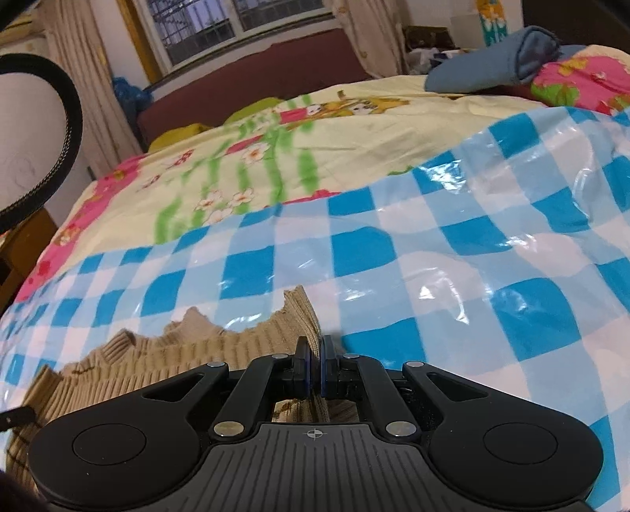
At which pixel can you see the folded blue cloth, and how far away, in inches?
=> (496, 59), 16 inches
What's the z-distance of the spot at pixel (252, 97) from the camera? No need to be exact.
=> Roughly 64 inches from the viewpoint.
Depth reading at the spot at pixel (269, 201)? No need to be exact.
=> Close to 15 inches.
